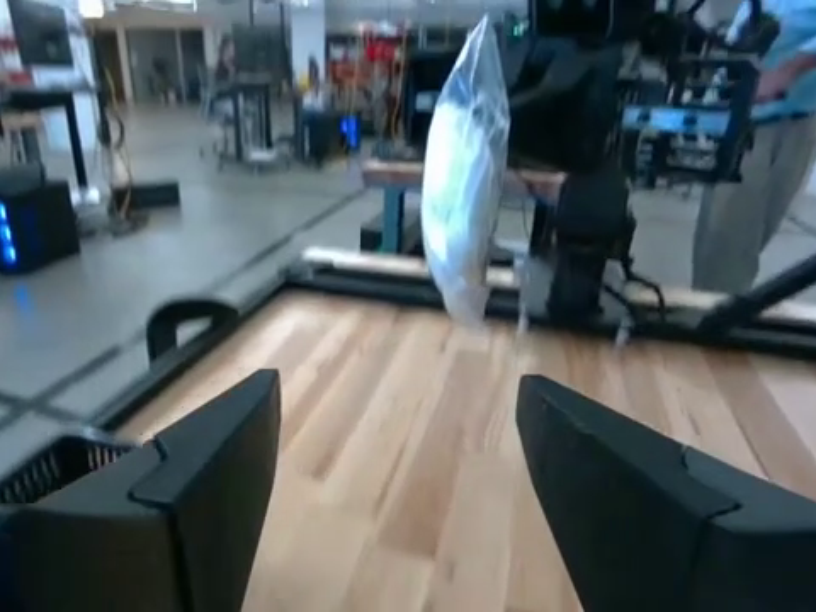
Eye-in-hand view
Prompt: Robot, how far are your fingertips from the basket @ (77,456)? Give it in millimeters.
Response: 335 mm, roughly.

